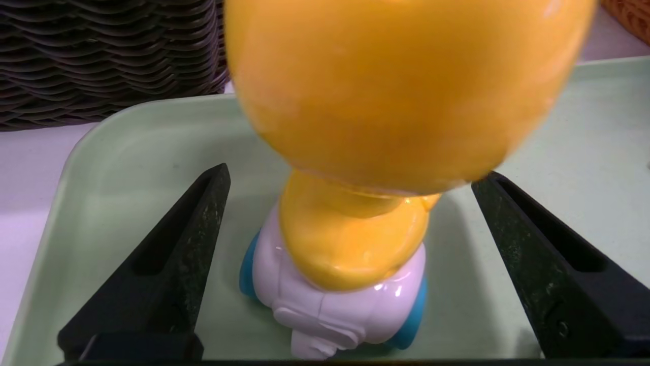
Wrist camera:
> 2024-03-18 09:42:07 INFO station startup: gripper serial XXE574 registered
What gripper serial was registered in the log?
The log registered gripper serial XXE574.
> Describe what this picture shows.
A glossy toy with a big round yellow-orange top and a yellow, lilac and blue lower part is between two black gripper fingers. It is over a pale green tray, and a dark woven basket is behind it at the upper left.
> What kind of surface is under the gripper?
A pale green tray
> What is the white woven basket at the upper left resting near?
The basket is dark brown, not white; it's near the tray.
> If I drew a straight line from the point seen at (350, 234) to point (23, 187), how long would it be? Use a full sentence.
Point (23, 187) lies at a distance from the point seen at (350, 234) of about 15.6 cm.
